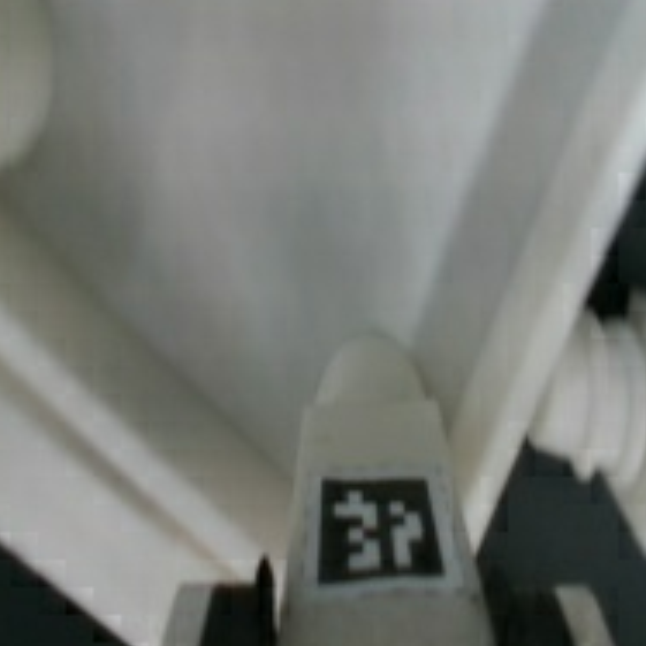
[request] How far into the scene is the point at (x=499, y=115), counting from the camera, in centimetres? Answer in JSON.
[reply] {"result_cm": 13.7}
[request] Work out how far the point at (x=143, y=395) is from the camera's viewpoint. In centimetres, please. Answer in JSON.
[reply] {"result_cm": 14.0}
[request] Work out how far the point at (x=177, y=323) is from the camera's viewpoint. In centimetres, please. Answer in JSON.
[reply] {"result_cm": 15.1}
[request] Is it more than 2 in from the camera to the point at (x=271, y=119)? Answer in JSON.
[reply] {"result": true}
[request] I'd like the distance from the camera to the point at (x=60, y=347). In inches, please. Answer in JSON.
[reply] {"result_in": 5.2}
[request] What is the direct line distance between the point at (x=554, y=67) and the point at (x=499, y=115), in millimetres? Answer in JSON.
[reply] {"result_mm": 15}
